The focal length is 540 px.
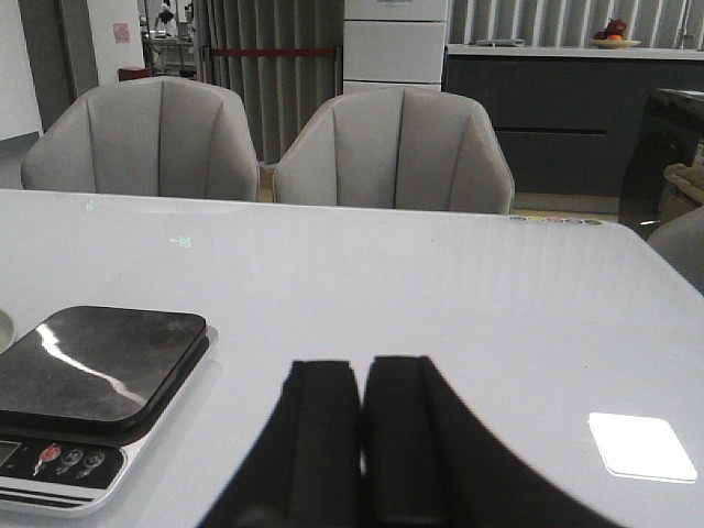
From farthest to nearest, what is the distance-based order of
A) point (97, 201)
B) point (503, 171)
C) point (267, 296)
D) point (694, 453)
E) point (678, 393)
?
point (503, 171) > point (97, 201) > point (267, 296) > point (678, 393) > point (694, 453)

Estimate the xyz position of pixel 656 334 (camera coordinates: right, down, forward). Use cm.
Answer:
(29.7, 8.1, 52.9)

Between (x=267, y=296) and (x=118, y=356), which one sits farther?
(x=267, y=296)

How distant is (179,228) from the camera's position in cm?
79.0

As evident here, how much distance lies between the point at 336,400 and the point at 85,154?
1.228m

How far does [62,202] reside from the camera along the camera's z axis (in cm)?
89.3

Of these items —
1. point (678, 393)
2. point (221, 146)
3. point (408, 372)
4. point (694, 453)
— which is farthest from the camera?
point (221, 146)

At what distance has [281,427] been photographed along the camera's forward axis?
3.72 inches

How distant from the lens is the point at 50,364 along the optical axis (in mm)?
400

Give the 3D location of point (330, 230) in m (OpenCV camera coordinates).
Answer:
(-0.027, -0.030, 0.789)

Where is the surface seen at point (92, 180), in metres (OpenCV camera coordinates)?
(-0.556, -0.152, 1.185)

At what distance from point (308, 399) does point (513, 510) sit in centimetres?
4.5

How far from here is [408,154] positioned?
3.796 feet

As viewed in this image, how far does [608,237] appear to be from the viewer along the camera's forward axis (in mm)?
781

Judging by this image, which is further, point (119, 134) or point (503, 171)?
point (119, 134)

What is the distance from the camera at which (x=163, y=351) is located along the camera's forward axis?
417mm

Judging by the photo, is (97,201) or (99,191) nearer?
(97,201)

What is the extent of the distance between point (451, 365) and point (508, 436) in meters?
0.091

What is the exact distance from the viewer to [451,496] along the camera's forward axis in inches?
3.06

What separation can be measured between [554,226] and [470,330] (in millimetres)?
363

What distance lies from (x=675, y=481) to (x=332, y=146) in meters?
0.914

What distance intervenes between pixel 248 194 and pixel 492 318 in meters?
0.673

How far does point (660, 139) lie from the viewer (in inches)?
74.22
